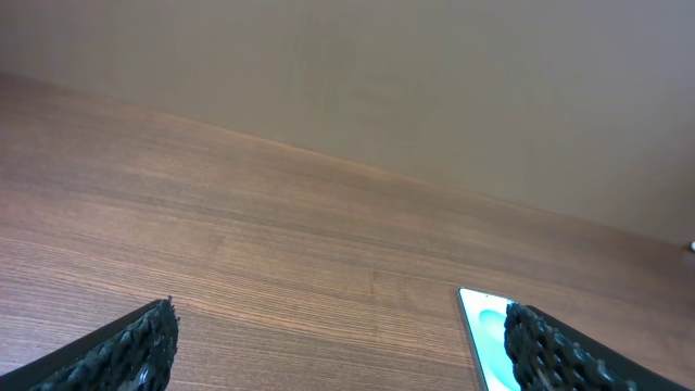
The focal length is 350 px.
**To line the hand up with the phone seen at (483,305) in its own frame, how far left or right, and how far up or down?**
Right by 5.8 in, down by 8.0 in

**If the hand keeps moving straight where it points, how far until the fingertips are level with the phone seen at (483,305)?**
About 8.6 in

